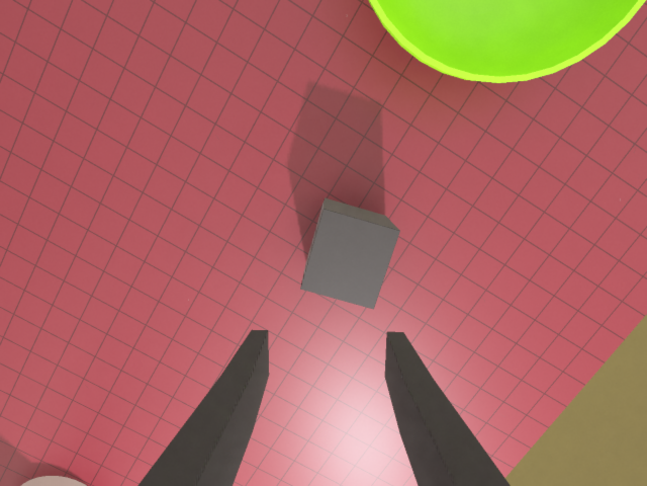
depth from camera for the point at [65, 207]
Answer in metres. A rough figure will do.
0.26 metres
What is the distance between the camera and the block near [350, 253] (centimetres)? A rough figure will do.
21 centimetres
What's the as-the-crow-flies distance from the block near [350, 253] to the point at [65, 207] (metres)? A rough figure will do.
0.21 metres
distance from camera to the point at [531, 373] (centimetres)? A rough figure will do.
29 centimetres
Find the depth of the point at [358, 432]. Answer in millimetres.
301 millimetres
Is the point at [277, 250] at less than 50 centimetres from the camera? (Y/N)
Y
